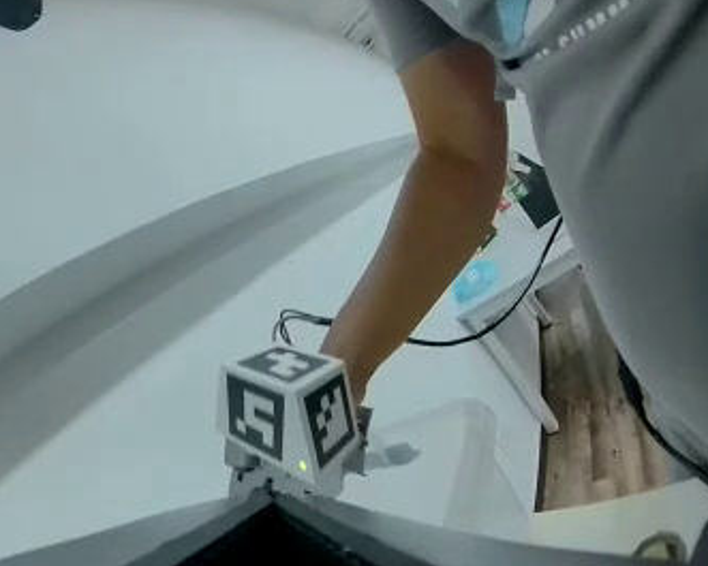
whether the point @ (486, 451) is farther from the viewer than pixel (360, 201)
True or false?
Answer:
false
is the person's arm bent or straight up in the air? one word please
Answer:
bent
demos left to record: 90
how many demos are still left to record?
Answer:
there are 90 demos left to record.
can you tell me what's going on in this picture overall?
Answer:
a person in a grey t-shirt is reaching an arm down behind a white cube-like device covered in black and white square markers. there's a white surface and pale walls around them, with a black cable running across. part of a wood-look floor shows on the right.
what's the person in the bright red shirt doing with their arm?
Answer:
the shirt is actually grey, and they're reaching their arm downward.
